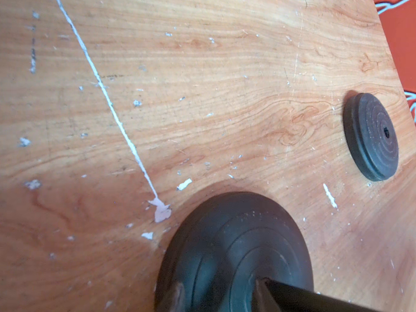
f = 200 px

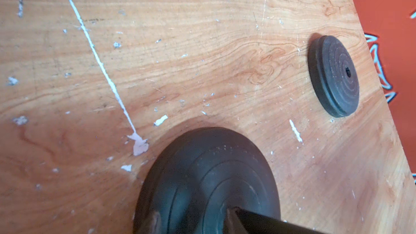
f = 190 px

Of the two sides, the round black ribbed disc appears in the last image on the right.
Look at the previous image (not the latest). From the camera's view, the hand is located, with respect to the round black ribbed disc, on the left.
